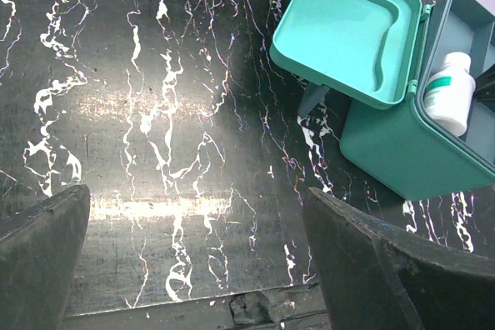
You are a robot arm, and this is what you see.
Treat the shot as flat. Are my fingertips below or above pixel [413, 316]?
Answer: above
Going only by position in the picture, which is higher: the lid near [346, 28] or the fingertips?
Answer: the lid near [346, 28]
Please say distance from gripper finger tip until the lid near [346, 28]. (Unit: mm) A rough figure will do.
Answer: 405
